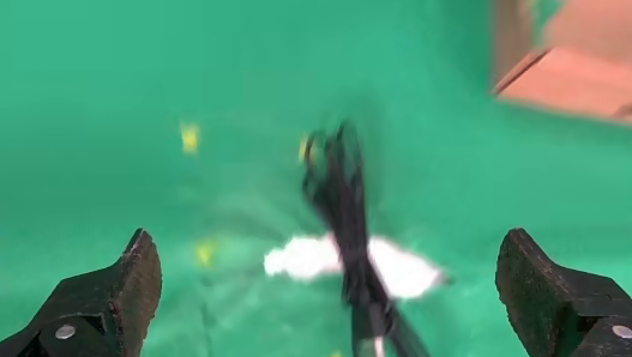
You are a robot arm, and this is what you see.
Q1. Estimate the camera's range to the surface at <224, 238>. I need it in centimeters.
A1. About 26.7 cm.

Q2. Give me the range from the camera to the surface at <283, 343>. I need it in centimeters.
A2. About 25.5 cm.

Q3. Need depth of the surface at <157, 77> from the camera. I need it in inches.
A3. About 11.7 in.

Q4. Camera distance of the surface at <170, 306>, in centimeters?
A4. About 24.9 cm.

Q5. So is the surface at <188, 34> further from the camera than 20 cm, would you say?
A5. Yes.

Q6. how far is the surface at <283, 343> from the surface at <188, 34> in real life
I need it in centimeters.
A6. About 18.7 cm.

